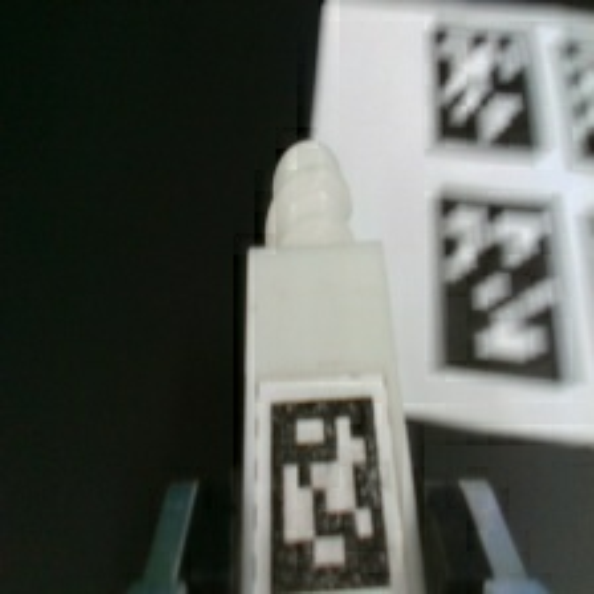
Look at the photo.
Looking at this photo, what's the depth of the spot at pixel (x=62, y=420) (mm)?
Somewhere near 133 millimeters.
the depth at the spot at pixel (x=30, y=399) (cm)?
It's 13.5 centimeters away.
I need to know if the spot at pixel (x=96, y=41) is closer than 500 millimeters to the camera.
yep
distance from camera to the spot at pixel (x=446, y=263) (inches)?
Approximately 5.9 inches.
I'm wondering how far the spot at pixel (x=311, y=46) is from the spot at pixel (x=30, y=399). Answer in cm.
Close to 13.7 centimeters.
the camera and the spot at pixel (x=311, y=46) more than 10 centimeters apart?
yep
